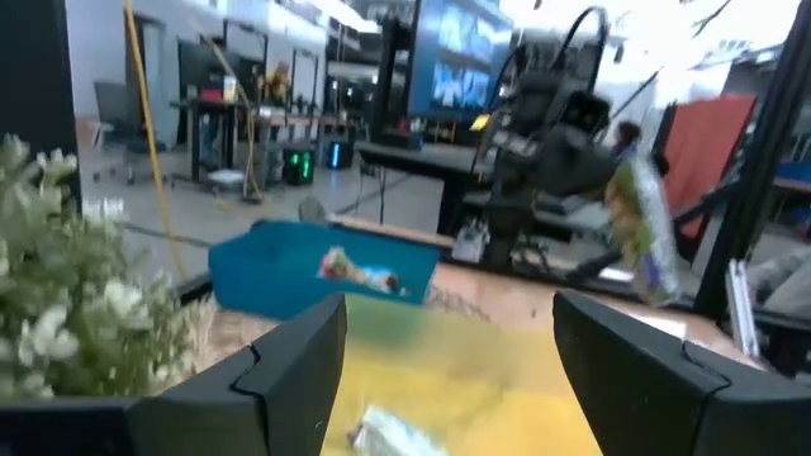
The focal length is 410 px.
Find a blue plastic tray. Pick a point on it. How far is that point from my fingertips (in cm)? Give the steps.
Where the fingertips would meet: at (446, 303), depth ≈ 11.0 cm
Blue plastic tray: at (262, 248), depth ≈ 58.5 cm
Forward = object depth - fingertip depth = 58.5 - 11.0 = 47.5 cm
Right of the fingertips ≈ -21.9 cm
Down from the fingertips ≈ 0.5 cm
Distance = √(forward² + right² + down²) = √(47.5² + (-21.9)² + 0.5²) = 52.3 cm
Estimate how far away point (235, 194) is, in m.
4.577
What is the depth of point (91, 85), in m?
4.375
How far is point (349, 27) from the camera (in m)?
5.252
